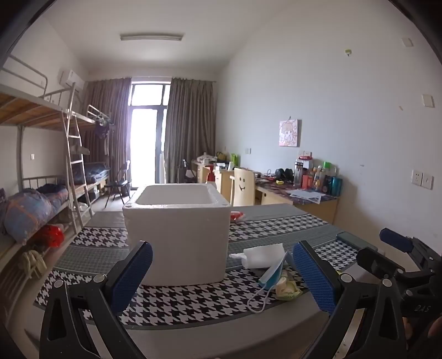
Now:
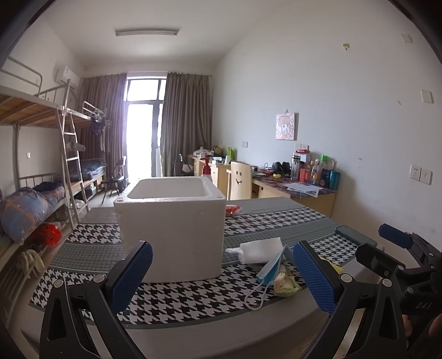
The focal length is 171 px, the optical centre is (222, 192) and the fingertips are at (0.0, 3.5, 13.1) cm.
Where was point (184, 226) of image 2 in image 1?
[190, 232]
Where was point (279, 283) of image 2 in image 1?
[281, 287]
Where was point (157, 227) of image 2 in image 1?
[164, 233]
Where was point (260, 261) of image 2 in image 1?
[263, 266]
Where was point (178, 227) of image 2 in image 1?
[185, 233]
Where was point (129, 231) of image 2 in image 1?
[136, 236]
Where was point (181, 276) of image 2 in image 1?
[185, 280]
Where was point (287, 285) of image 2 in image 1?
[289, 289]
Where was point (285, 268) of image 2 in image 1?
[286, 273]
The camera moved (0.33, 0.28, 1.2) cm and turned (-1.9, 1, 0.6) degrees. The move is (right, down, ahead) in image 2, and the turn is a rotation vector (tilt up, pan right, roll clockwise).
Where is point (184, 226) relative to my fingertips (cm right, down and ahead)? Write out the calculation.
Match in image 1: (190, 232)
Lens distortion: small
Corrected for the turn = (190, 232) rotated by (1.9, -1, -0.6) degrees = (188, 227)
Disparity in x = 188 - 184 = 4 px, too small to triangulate
Estimated depth ≈ 24.7 cm
Right of the camera = (x - centre x) * depth / focal length = (184 - 222) * 24.7 / 171 = -5.5 cm
Down from the camera = (y - centre y) * depth / focal length = (226 - 192) * 24.7 / 171 = 4.9 cm
Offset = (right, down, depth) - fingertips = (-5.5, 4.9, 24.7) - (0.0, 3.5, 13.1) = (-5.5, 1.4, 11.6) cm
Between the fingers? no
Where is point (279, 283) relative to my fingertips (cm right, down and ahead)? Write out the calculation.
Match in image 1: (281, 287)
Lens distortion: too large to triangulate
Estimated depth ≈ 23.6 cm
Right of the camera ≈ 9.3 cm
Down from the camera ≈ 14.7 cm
Offset = (right, down, depth) - fingertips = (9.3, 14.7, 23.6) - (0.0, 3.5, 13.1) = (9.3, 11.2, 10.5) cm
Between the fingers? no
